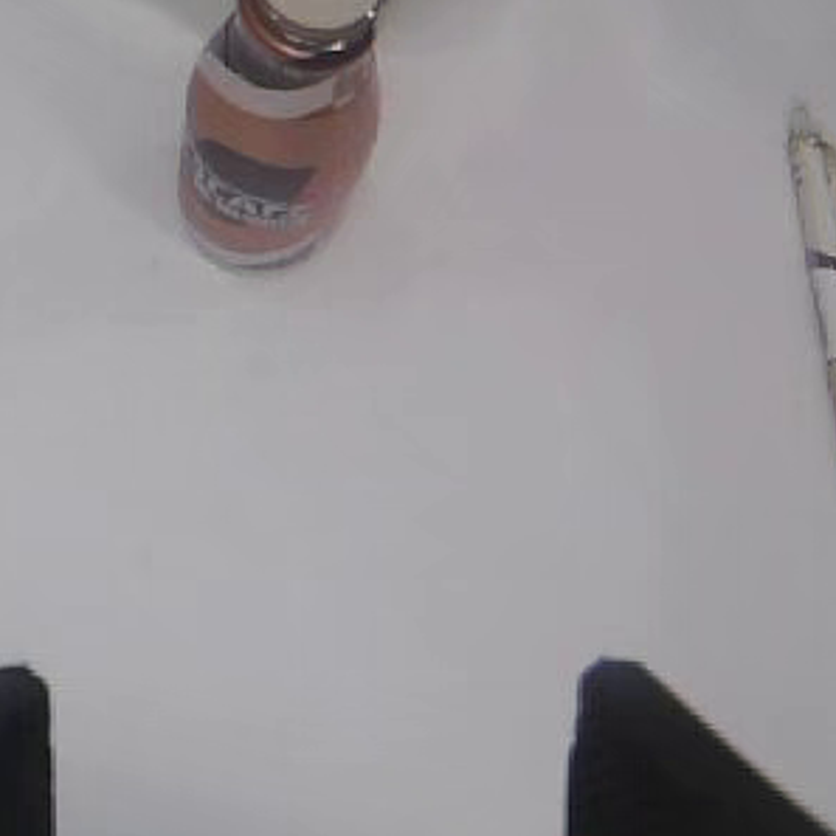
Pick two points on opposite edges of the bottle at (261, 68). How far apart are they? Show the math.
Actual size ≈ 4.9 cm
Endpoints: (200, 61), (376, 81)
Size in the image = √((376 - 200)² + (81 - 61)²) = 177 px
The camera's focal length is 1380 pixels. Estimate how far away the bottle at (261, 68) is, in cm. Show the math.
Distance = focal length · actual size / size in the image = 1380 · 4.9 / 177 = 38.2 cm
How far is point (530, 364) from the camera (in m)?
0.48
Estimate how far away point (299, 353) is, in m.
0.47
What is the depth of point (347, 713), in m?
0.44
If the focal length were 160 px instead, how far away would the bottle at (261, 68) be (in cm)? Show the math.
Distance = focal length · actual size / size in the image = 160 · 4.9 / 177 = 4.4 cm
